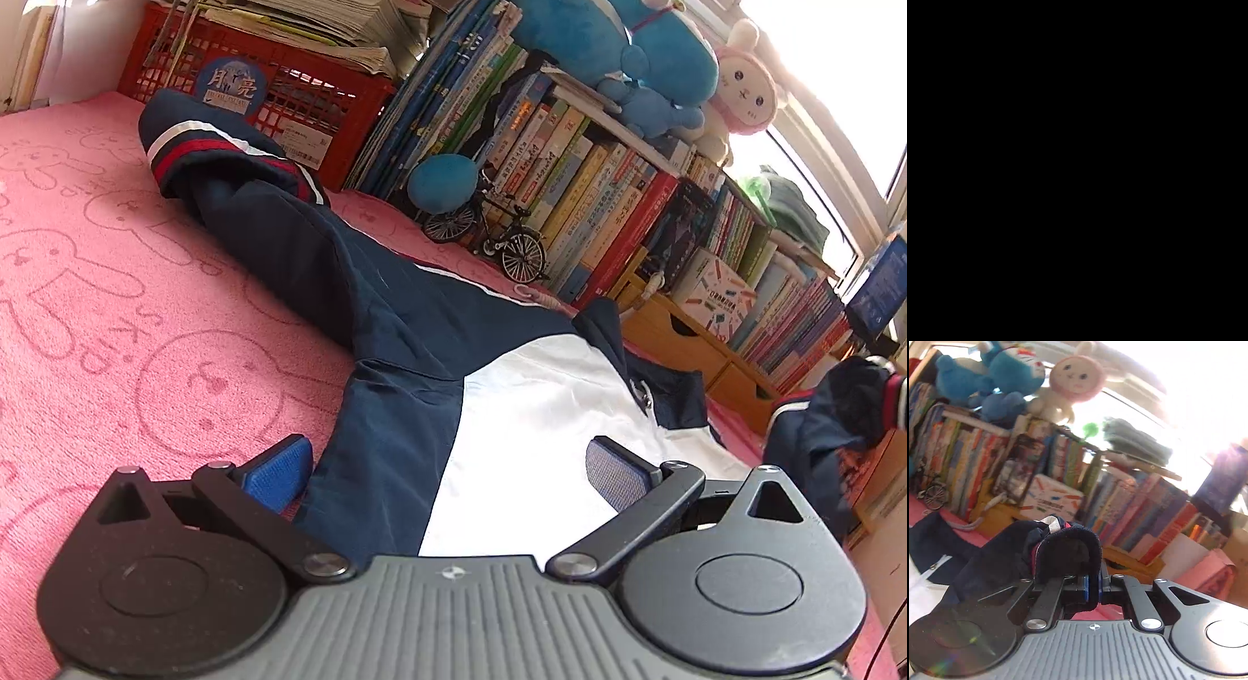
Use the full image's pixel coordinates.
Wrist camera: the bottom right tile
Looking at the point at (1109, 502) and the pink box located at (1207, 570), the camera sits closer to the pink box located at (1207, 570).
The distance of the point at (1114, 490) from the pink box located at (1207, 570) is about 261mm.
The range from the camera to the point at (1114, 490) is 429mm.
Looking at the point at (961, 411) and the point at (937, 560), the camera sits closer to the point at (937, 560).
